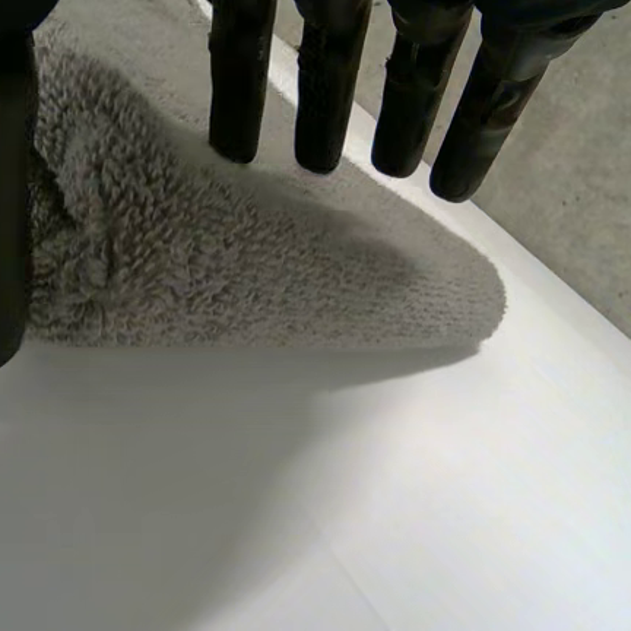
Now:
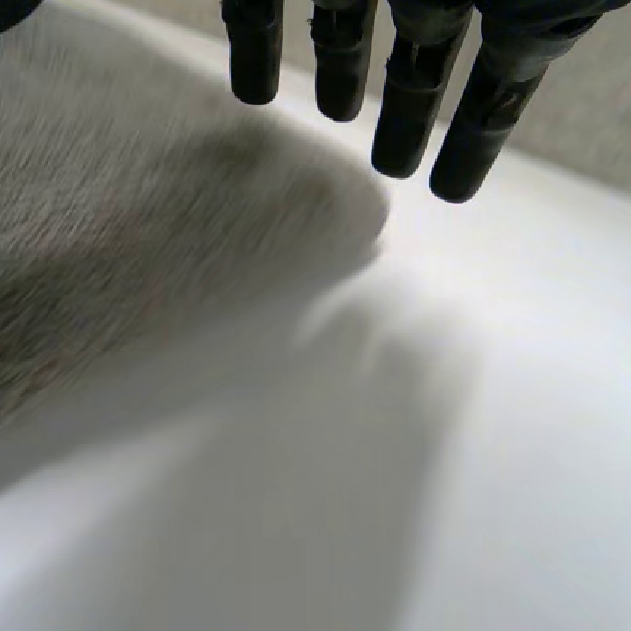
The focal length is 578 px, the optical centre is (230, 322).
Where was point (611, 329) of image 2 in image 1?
[558, 437]
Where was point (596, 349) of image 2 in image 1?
[537, 449]
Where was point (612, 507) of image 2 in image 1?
[495, 590]
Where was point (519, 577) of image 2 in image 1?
[382, 617]
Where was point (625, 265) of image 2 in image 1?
[594, 389]
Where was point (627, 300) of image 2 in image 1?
[583, 419]
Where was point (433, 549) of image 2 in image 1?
[311, 561]
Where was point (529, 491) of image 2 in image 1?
[423, 546]
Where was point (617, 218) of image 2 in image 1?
[603, 347]
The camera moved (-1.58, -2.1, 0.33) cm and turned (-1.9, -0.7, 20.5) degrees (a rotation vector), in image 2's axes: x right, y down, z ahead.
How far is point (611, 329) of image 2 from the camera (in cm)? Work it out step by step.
In image 1: (558, 437)
Lens distortion: small
Corrected for the turn = (558, 437) rotated by (1.9, 0.7, -20.5) degrees = (583, 295)
Shift in y = 295 - 329 = -34 px
Pixels from centre = 295 - 322 = -27 px
Depth = (focal length * move down - pixels from centre * move ahead) / shift = (578 * (-2.1) - (-27) * 0.33) / (-34) = (-1213.8 - (-8.91)) / (-34) = -1204.89 / (-34) = 35.4 cm
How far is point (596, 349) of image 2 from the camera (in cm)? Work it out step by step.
In image 1: (537, 449)
Lens distortion: small
Corrected for the turn = (537, 449) rotated by (1.9, 0.7, -20.5) degrees = (567, 313)
Shift in y = 313 - 349 = -36 px
Pixels from centre = 313 - 322 = -9 px
Depth = (focal length * move down - pixels from centre * move ahead) / shift = (578 * (-2.1) - (-9) * 0.33) / (-36) = (-1213.8 - (-2.97)) / (-36) = -1210.83 / (-36) = 33.6 cm
